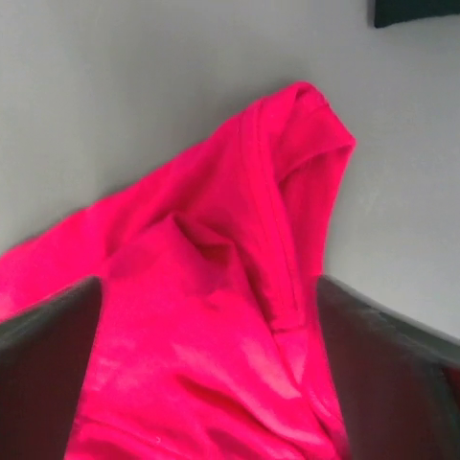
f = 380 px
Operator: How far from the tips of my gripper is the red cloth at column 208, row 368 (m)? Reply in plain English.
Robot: 0.056 m away.
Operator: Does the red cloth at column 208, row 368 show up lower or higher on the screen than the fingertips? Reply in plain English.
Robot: The red cloth at column 208, row 368 is lower in the image.
